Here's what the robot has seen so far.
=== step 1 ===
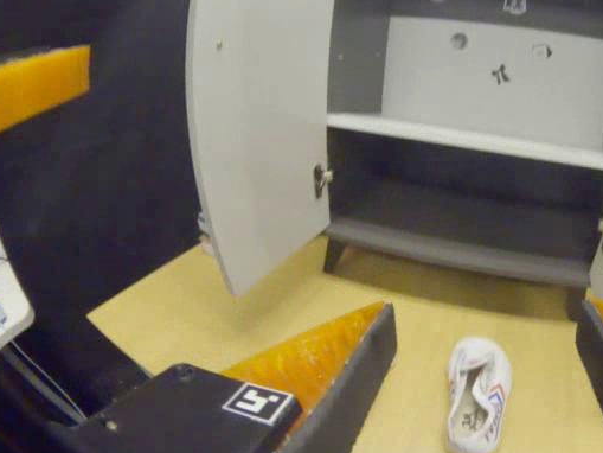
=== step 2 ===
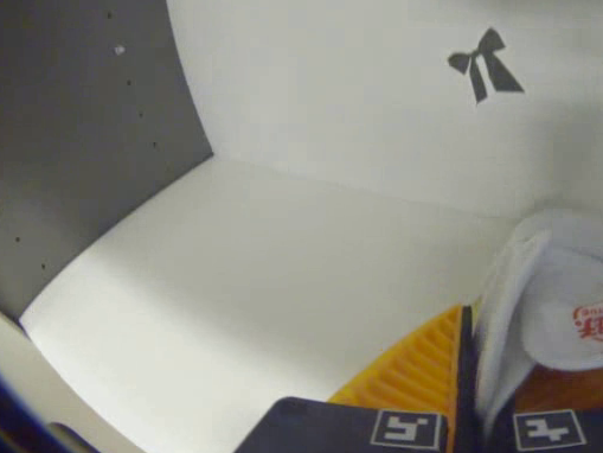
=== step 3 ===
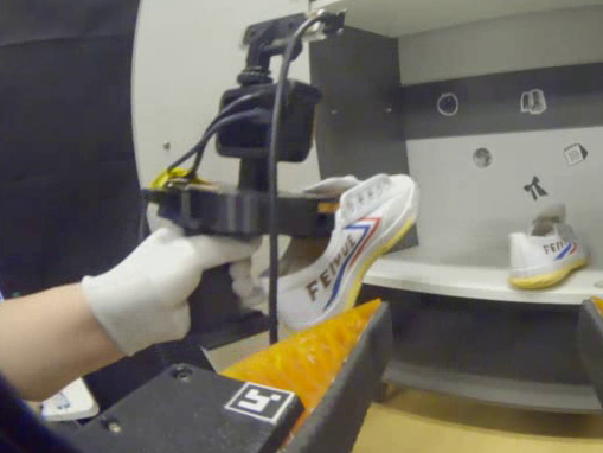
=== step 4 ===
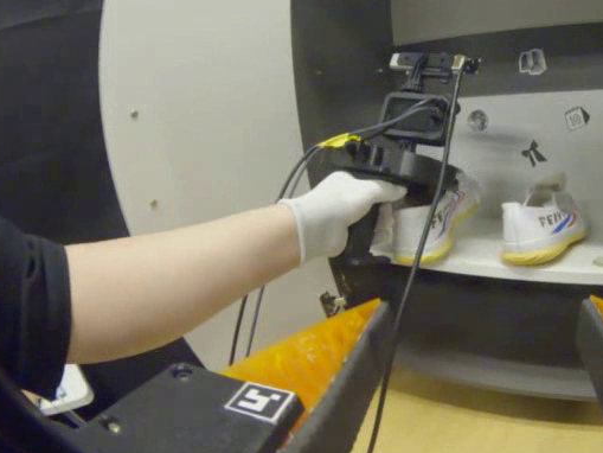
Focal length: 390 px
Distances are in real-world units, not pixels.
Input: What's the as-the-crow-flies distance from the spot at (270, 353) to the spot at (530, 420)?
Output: 537 mm
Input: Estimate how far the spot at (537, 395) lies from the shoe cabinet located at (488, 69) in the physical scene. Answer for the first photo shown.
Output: 677 mm
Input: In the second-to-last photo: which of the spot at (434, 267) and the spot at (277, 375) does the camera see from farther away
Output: the spot at (434, 267)
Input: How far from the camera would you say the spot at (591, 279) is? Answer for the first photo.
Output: 429 mm
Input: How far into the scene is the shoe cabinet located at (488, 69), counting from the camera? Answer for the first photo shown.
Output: 622 mm
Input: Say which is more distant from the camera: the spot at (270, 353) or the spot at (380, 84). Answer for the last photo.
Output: the spot at (380, 84)
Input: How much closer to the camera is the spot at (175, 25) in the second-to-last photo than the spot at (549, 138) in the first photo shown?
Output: 249 mm
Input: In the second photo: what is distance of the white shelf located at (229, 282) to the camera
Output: 254 mm
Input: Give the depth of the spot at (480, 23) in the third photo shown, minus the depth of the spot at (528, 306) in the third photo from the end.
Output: 419 mm
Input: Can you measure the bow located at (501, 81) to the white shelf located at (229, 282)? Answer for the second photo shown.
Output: 219 mm
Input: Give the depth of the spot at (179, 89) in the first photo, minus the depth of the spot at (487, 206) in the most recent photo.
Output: 274 mm
